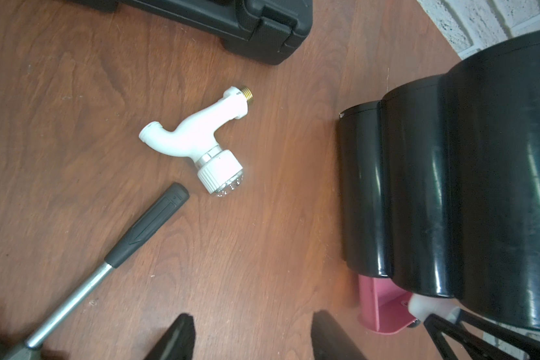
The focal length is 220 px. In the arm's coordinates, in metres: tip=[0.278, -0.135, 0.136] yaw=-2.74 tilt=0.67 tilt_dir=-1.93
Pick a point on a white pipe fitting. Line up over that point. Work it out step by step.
White pipe fitting: pixel (191, 142)
Going straight down, the gripper lands at: (191, 251)
Offset right in the picture ~ -0.004 m
Offset up in the picture ~ 0.093 m
Picture right, in the arm's axes = (cos(yaw), sin(yaw)) = (cos(-2.74), sin(-2.74)) = (-0.920, -0.391)
Picture up, in the arm's axes = (-sin(yaw), cos(yaw)) = (0.391, -0.920)
Move = offset right * picture right + offset up * picture up = -0.004 * (-0.920, -0.391) + 0.093 * (0.391, -0.920) = (0.040, -0.084) m
New position = tip + move = (0.278, -0.135) + (0.040, -0.084) = (0.318, -0.219) m
Distance to move = sqrt(0.040**2 + (-0.084)**2) = 0.093 m
Lined up already (within 0.02 m)? 0.093 >= 0.02, so no
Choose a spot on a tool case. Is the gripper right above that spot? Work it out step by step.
Tool case: pixel (263, 24)
Going straight down, the gripper lands at: (191, 251)
Offset right in the picture ~ 0.049 m
Offset up in the picture ~ 0.184 m
Picture right, in the arm's axes = (cos(yaw), sin(yaw)) = (cos(-2.74), sin(-2.74)) = (-0.920, -0.391)
Picture up, in the arm's axes = (-sin(yaw), cos(yaw)) = (0.391, -0.920)
Move = offset right * picture right + offset up * picture up = 0.049 * (-0.920, -0.391) + 0.184 * (0.391, -0.920) = (0.027, -0.188) m
New position = tip + move = (0.278, -0.135) + (0.027, -0.188) = (0.305, -0.323) m
Distance to move = sqrt(0.027**2 + (-0.188)**2) = 0.190 m
Lined up (within 0.02 m)? 0.190 >= 0.02, so no
